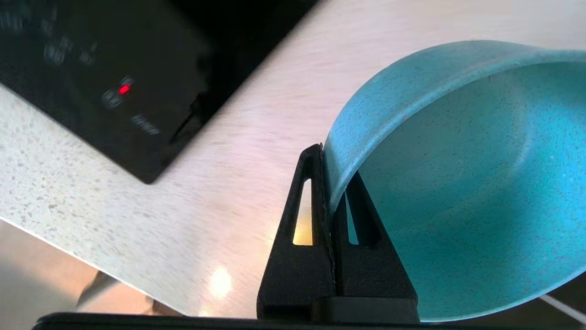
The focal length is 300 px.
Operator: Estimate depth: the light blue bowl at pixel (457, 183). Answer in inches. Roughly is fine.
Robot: 6
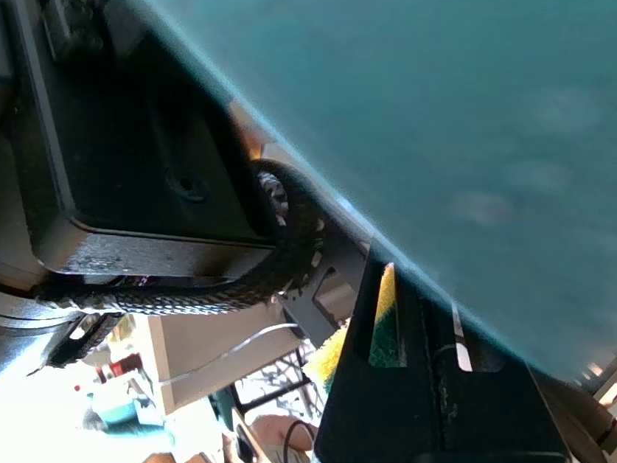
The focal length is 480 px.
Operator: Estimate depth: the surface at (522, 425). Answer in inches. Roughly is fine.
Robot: 3
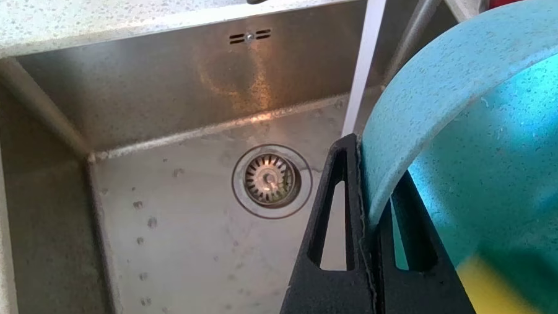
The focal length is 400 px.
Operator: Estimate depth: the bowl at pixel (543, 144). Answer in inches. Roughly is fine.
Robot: 5
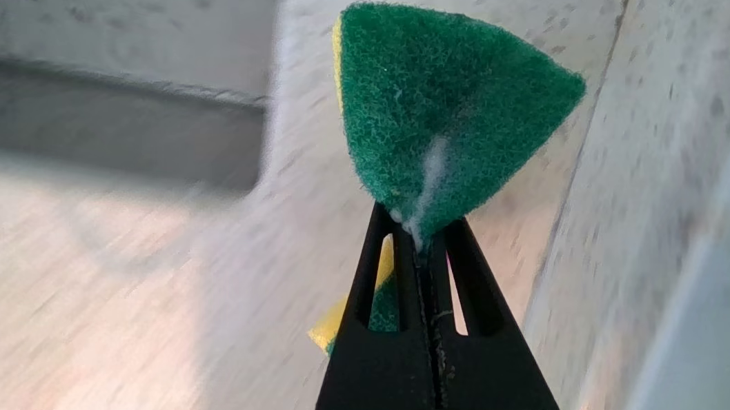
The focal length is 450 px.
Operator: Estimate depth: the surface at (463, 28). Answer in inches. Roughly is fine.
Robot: 4
